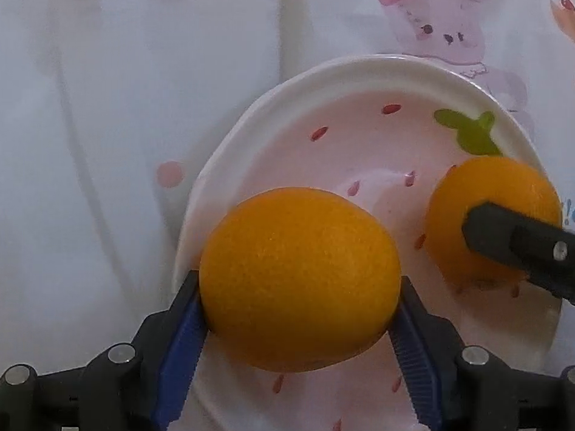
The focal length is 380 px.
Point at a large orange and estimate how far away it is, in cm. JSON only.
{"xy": [300, 270], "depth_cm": 8.9}
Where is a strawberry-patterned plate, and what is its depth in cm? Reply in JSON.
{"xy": [374, 130], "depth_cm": 16.7}
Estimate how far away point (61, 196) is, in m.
0.12
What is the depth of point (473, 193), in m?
0.14
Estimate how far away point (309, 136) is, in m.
0.15
